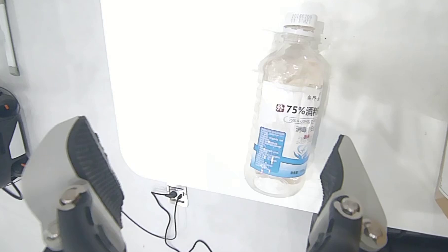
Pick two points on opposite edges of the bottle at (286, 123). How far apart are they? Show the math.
Physical span: about 17.7 cm
Edge pixels: (276, 197), (303, 14)
Span in pixels = sqrt((303 - 276)^2 + (197 - 14)^2) = 185 px
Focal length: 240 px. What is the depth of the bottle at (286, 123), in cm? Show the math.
Depth = focal length * physical span / span in pixels = 240 * 17.7 / 185 = 23.0 cm
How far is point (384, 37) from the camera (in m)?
0.22
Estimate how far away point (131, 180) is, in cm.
126.8
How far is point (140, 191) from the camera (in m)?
1.25
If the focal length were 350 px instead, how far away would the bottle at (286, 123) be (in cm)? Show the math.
Depth = focal length * physical span / span in pixels = 350 * 17.7 / 185 = 33.5 cm
